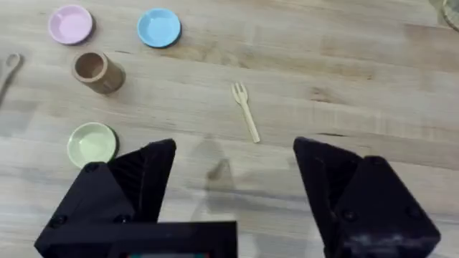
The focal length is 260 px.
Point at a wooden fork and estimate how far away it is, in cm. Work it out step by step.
Location: (244, 111)
Edges: (235, 82), (259, 141)
Size in pixels = √((259 - 235)² + (141 - 82)²) = 64 px
Actual size ≈ 11.6 cm
Depth = focal length × actual size / size in pixels = 260 × 11.6 / 64 = 47.1 cm
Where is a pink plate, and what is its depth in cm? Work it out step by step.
Location: (70, 23)
Edges: (48, 25), (94, 25)
Size in pixels = 94 - 48 = 46 px
Actual size ≈ 8.3 cm
Depth = focal length × actual size / size in pixels = 260 × 8.3 / 46 = 46.9 cm
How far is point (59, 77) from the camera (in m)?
0.469
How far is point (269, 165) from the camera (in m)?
0.449
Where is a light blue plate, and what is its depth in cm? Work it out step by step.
Location: (158, 26)
Edges: (137, 28), (181, 28)
Size in pixels = 181 - 137 = 44 px
Actual size ≈ 8.0 cm
Depth = focal length × actual size / size in pixels = 260 × 8.0 / 44 = 47.3 cm
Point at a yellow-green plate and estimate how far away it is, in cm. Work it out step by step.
Location: (91, 143)
Edges: (67, 150), (117, 137)
Size in pixels = √((117 - 67)² + (150 - 137)²) = 52 px
Actual size ≈ 8.4 cm
Depth = focal length × actual size / size in pixels = 260 × 8.4 / 52 = 42.0 cm
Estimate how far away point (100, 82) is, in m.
0.424
